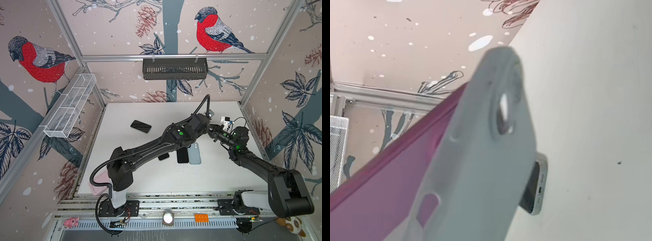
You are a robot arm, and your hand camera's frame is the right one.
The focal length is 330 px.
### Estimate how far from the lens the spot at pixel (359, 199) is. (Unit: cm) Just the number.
11.4

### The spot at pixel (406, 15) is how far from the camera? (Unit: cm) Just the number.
64.2

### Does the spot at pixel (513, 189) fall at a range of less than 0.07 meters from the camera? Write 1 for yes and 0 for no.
0

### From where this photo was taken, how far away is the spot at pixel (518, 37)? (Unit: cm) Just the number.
65.2

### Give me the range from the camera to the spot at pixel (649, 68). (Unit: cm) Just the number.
35.4

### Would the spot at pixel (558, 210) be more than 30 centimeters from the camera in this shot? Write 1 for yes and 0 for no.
1

